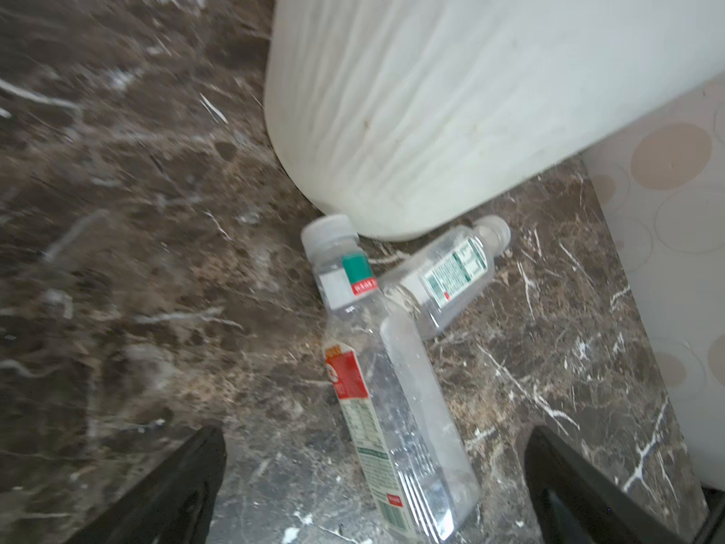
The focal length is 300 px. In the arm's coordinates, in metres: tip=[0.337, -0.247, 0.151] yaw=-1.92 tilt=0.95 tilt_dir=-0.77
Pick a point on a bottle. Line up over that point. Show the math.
Bottle: at (420, 478)
Where the gripper would land: (270, 422)
Error right in the image ≈ 0.079 m
Error up in the image ≈ -0.029 m
Image right, in the arm's axes = (cos(yaw), sin(yaw)) = (cos(-1.92), sin(-1.92)) = (-0.342, -0.940)
Image up, in the arm's axes = (-sin(yaw), cos(yaw)) = (0.940, -0.342)
Move = error right * image right + error up * image up = 0.079 * (-0.342, -0.940) + (-0.029) * (0.940, -0.342) = (-0.054, -0.064) m
Target = tip + move = (0.337, -0.247) + (-0.054, -0.064) = (0.283, -0.311) m
Distance to move = sqrt((-0.054)^2 + (-0.064)^2) = 0.084 m
Already lined up (within 0.02 m)? 0.084 >= 0.02, so no
